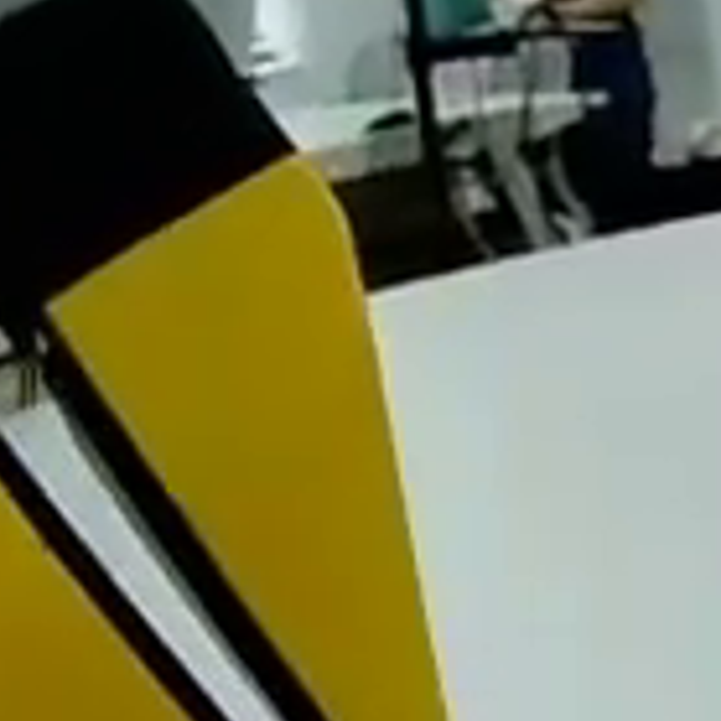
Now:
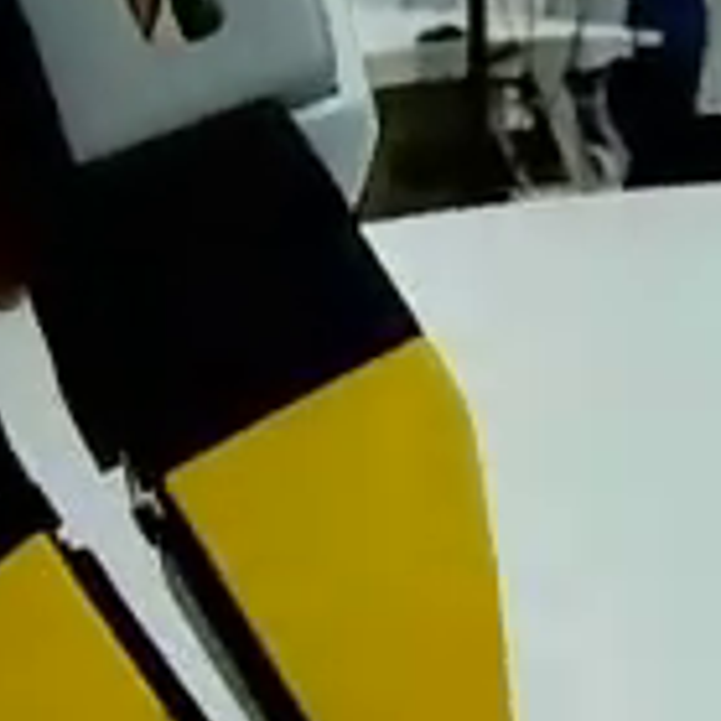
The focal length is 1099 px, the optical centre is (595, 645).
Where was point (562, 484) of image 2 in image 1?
[577, 516]
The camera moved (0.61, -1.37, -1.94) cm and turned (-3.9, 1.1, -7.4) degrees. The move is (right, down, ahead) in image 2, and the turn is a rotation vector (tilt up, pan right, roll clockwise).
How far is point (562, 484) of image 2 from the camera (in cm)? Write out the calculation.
Match in image 1: (577, 516)
Lens distortion: small
Corrected for the turn = (577, 516) rotated by (3.9, -1.1, 7.4) degrees = (577, 437)
Disparity in y = 437 − 484 = -47 px
Pixels from centre = 437 − 645 = -208 px
Depth = (focal length × move down − pixels from centre × move ahead) ÷ disparity = (1099 × (-1.37) − (-208) × (-1.94)) ÷ (-47) = (-1505.63 − 403.52) ÷ (-47) = -1909.15 ÷ (-47) = 40.6 cm
